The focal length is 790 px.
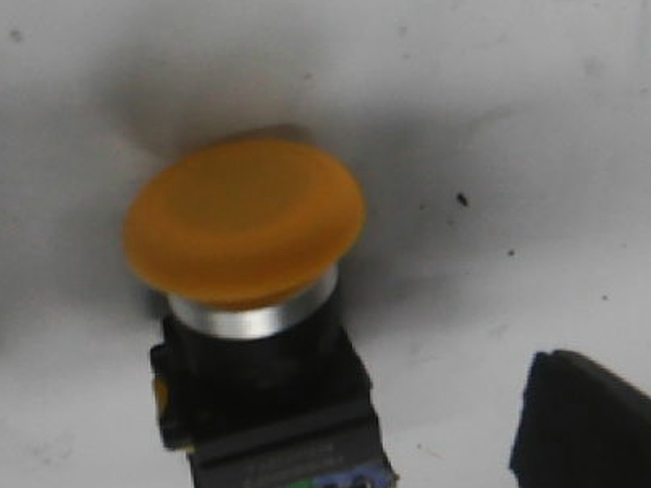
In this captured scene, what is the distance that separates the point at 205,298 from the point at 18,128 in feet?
0.138

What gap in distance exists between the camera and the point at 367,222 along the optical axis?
15.0 cm

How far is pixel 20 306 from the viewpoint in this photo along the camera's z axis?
0.451ft

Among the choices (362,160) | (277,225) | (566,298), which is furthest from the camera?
(566,298)

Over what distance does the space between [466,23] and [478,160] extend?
26mm

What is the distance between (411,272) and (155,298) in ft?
0.164

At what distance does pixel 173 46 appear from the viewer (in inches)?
4.85

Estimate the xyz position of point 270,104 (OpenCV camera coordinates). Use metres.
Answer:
(-0.009, -0.024, 0.133)

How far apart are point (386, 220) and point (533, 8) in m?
0.045

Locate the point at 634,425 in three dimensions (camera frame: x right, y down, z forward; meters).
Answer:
(0.030, 0.018, 0.082)

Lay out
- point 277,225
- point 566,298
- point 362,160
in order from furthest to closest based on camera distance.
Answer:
point 566,298, point 362,160, point 277,225

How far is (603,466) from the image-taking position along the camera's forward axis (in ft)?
0.286

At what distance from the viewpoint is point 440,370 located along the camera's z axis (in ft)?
0.566

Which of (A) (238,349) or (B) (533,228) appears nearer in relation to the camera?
(A) (238,349)

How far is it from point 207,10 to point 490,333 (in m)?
0.091

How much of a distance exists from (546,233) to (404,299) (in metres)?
0.031

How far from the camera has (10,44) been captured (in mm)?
116

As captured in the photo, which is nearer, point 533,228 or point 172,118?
point 172,118

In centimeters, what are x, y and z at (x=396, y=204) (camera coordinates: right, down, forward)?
(1.3, -0.7, 14.9)

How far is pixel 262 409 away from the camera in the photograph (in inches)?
5.23

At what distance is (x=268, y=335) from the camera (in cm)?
12.2

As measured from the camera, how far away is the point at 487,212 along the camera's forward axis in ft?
0.512

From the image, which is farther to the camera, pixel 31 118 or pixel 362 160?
pixel 362 160
